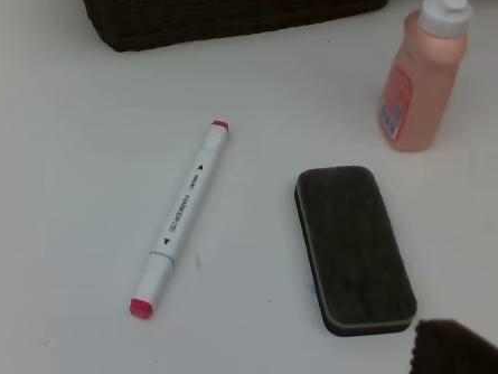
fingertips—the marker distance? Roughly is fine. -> 33 cm.
